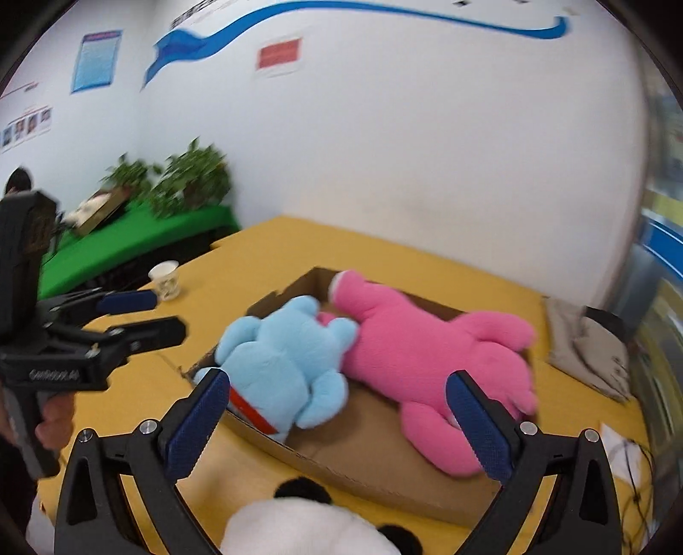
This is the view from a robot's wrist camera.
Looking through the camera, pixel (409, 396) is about 32.0 cm away.
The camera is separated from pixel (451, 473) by 23.9 cm.
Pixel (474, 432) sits 7.8 cm from the camera.
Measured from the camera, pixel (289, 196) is 105.0 cm away.
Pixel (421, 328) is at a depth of 34.9 cm.
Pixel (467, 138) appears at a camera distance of 63.9 cm.
